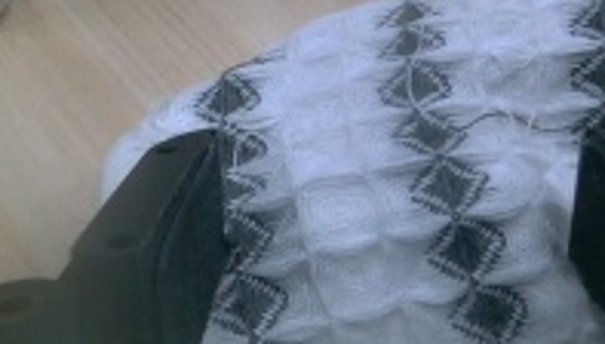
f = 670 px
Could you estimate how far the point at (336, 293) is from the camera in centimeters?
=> Around 9.4 cm.
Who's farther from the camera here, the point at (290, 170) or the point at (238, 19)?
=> The point at (238, 19) lies farther out.
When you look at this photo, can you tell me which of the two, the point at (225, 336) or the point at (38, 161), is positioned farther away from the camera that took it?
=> The point at (38, 161) sits farther back.
